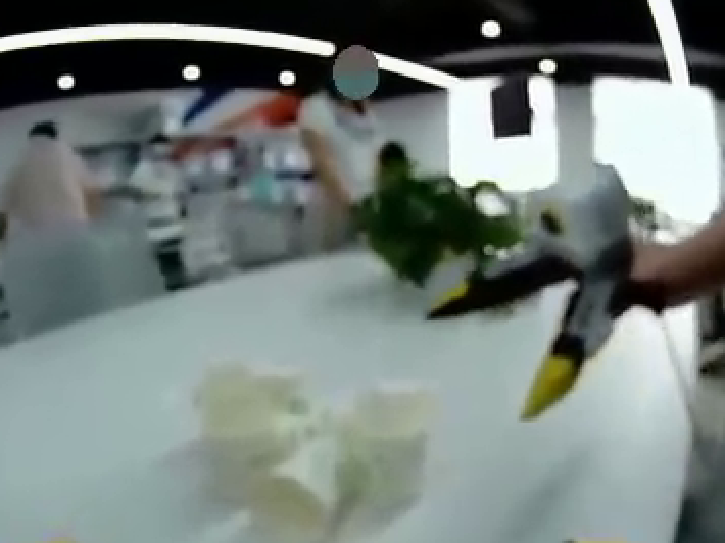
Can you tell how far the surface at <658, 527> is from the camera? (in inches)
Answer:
~11.2 in.
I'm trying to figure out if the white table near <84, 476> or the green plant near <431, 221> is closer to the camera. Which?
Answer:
The white table.
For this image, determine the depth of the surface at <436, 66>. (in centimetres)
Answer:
~548.3 cm.
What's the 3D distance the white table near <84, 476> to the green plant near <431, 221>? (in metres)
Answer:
~0.713 m.
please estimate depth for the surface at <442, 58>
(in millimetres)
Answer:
~5012 mm.
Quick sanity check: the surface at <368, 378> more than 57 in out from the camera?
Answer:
No.
